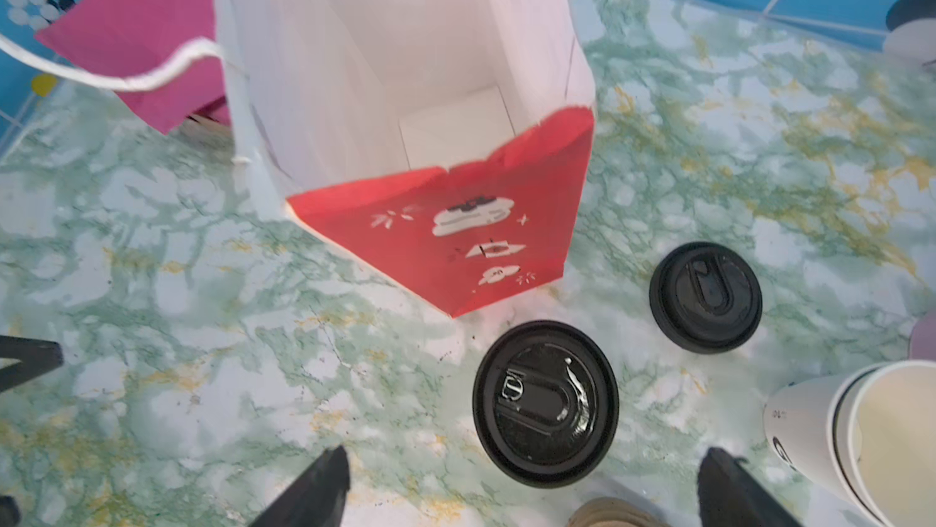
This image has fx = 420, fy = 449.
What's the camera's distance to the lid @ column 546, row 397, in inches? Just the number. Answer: 9.6
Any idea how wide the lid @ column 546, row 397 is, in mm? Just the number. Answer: 85
